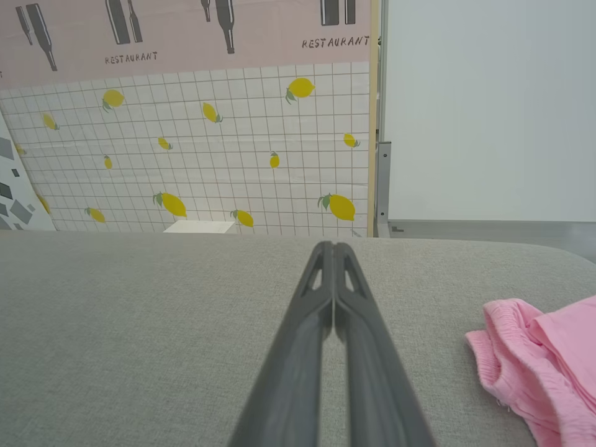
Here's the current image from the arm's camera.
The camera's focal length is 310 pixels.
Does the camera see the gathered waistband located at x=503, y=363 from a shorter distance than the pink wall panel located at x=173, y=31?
Yep
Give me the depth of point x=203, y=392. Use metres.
0.253 metres
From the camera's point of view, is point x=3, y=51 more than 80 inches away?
Nope
